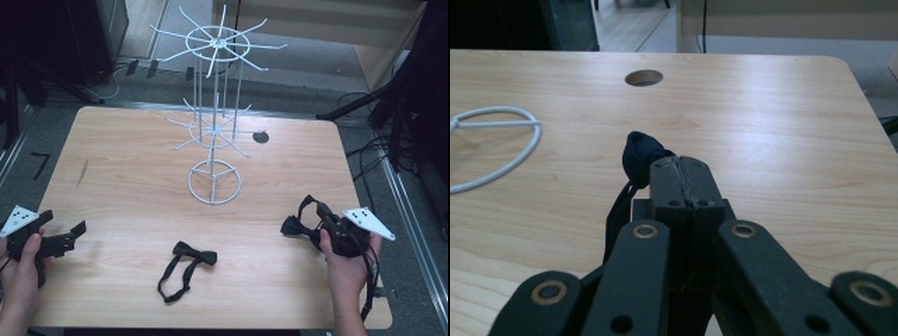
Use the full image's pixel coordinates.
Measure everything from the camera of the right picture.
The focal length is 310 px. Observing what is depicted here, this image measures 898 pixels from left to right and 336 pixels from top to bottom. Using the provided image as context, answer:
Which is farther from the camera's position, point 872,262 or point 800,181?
point 800,181

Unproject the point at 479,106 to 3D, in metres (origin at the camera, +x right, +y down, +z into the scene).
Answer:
(-0.232, -0.073, 0.347)

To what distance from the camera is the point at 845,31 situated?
1.308 metres

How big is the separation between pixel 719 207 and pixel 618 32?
263.8cm

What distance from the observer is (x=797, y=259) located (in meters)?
0.195

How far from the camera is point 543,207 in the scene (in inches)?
8.99

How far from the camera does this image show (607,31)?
8.167 ft

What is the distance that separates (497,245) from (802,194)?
224 millimetres

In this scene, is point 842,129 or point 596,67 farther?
point 596,67

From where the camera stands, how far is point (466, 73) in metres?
0.424

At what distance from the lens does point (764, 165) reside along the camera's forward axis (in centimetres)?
25.9

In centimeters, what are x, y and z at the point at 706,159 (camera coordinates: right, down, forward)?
(2.8, -0.8, 26.7)

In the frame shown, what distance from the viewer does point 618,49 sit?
215.6 cm

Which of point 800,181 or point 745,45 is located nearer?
point 800,181

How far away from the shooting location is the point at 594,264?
19.2 centimetres

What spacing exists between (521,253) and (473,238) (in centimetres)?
4.2

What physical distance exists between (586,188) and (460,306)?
0.368 feet
